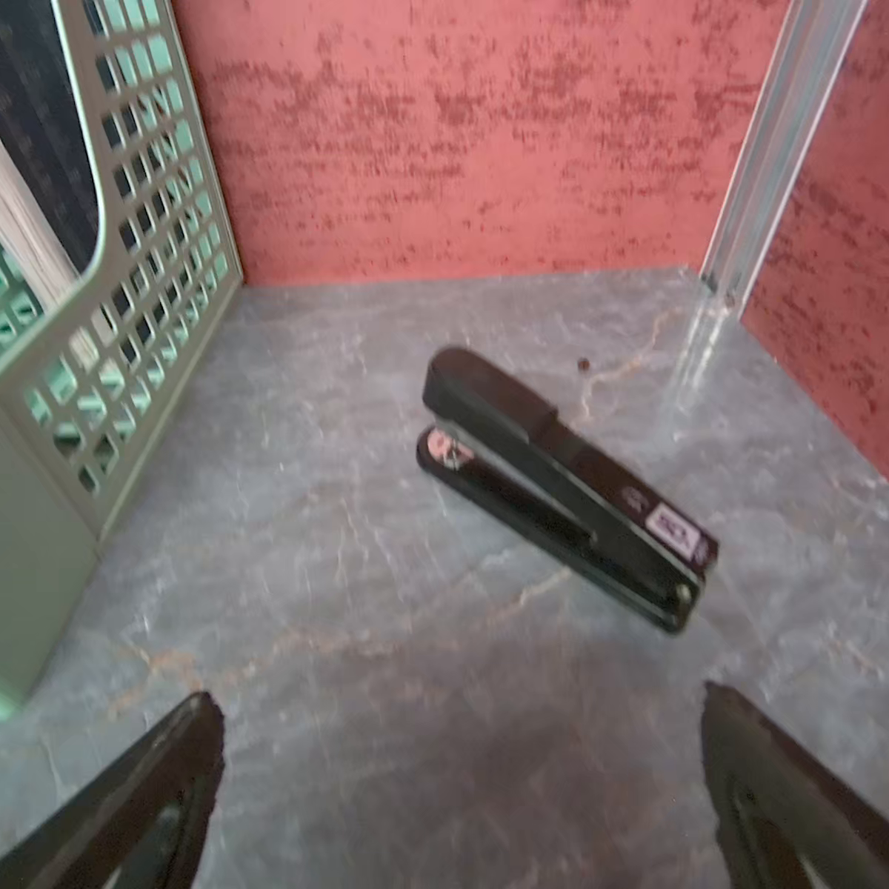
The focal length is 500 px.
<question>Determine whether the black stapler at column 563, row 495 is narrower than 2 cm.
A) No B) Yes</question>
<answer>A) No</answer>
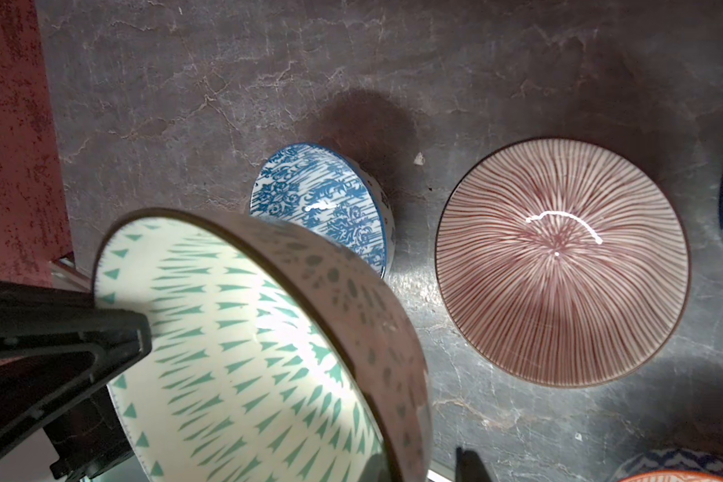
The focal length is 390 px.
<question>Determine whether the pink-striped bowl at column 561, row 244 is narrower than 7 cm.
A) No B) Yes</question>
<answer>A) No</answer>
